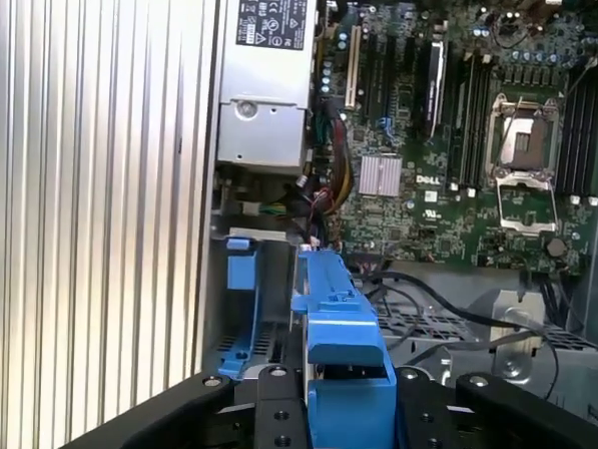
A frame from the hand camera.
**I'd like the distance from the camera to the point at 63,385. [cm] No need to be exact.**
Roughly 49 cm

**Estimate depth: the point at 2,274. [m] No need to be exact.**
Roughly 0.49 m

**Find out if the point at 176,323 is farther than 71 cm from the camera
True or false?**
False

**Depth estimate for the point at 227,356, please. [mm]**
Roughly 350 mm

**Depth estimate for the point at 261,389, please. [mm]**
Roughly 103 mm

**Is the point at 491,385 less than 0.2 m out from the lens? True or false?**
True

